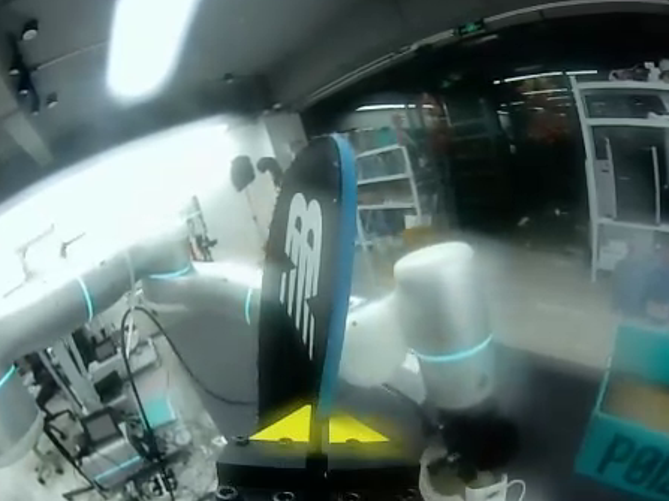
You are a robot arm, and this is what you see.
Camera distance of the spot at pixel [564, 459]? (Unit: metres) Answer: I'd say 0.364 m.
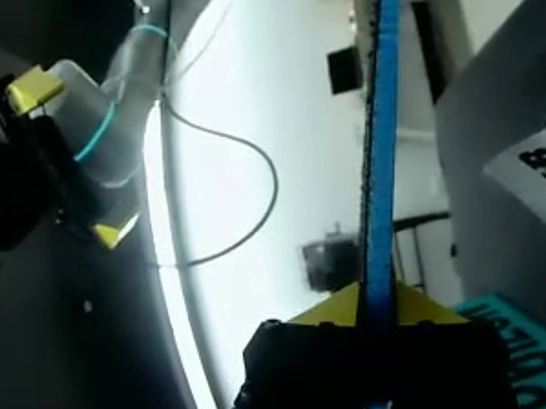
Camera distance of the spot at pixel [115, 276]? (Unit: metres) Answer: I'd say 3.201 m.
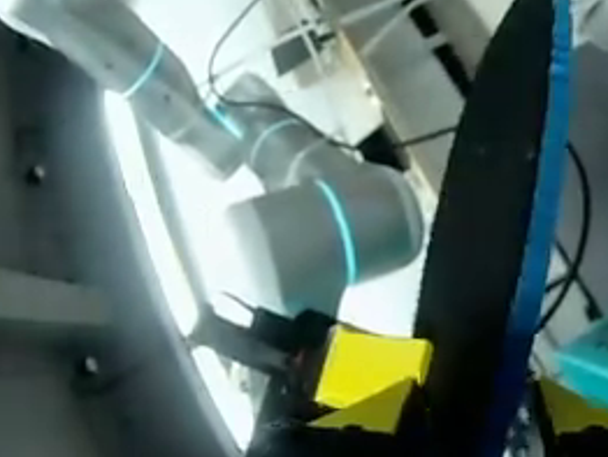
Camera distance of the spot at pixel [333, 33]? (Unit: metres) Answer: I'd say 3.222 m.
